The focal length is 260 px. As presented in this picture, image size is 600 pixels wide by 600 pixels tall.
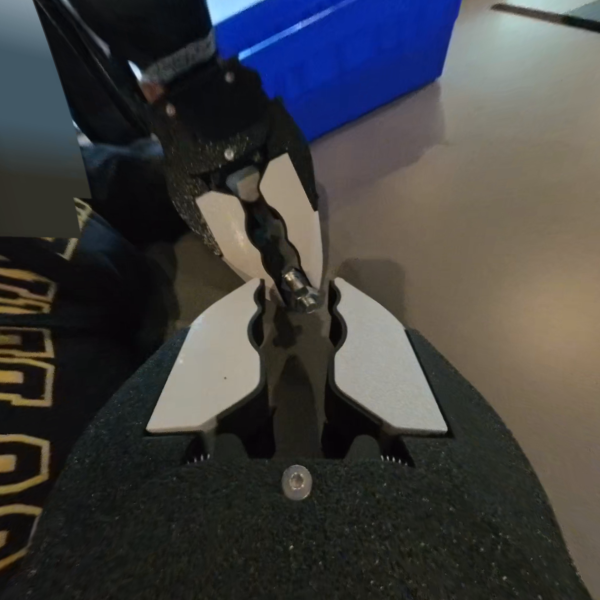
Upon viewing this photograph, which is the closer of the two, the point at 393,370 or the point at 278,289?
the point at 393,370

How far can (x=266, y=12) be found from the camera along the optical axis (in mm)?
365

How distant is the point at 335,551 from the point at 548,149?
1.059ft

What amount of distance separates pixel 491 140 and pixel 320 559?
13.15 inches

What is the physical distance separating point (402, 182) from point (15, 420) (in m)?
0.305

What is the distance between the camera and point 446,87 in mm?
318

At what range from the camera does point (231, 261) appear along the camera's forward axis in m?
0.177

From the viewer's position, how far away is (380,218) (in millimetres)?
231

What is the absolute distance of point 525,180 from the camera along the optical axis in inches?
8.41

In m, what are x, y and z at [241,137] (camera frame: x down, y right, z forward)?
(-0.100, -0.036, 0.161)

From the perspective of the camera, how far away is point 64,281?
160 millimetres

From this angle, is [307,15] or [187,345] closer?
[187,345]

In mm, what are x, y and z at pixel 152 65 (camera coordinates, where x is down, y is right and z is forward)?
(-110, -69, 123)

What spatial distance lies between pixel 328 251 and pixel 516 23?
448mm

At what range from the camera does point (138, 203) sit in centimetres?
27.1

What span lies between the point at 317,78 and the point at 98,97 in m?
0.837

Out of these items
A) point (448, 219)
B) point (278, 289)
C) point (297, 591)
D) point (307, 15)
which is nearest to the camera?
point (297, 591)

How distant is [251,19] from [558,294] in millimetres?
494

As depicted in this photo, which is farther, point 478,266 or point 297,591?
point 478,266

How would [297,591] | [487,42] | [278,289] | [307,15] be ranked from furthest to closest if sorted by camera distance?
1. [307,15]
2. [487,42]
3. [278,289]
4. [297,591]

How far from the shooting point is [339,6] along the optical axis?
23.4 cm

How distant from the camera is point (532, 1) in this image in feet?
1.259

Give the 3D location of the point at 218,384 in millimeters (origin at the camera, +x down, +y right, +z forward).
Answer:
(23, -22, 71)
